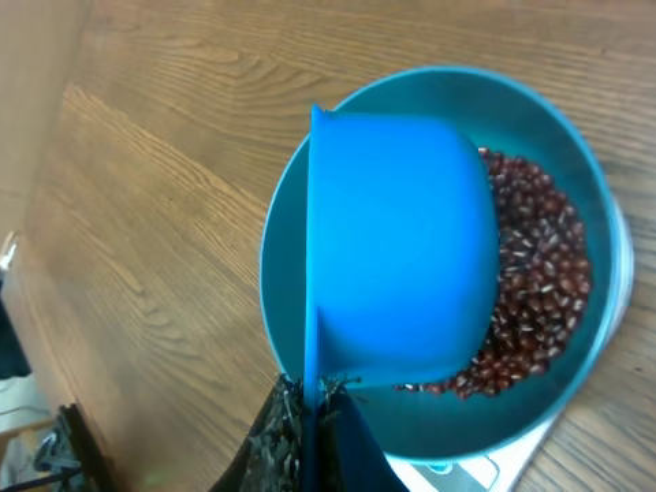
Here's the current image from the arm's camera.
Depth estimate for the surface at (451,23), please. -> 305 mm
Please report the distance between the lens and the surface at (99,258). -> 588 mm
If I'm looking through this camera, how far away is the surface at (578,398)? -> 230 mm
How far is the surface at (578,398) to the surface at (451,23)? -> 248 mm
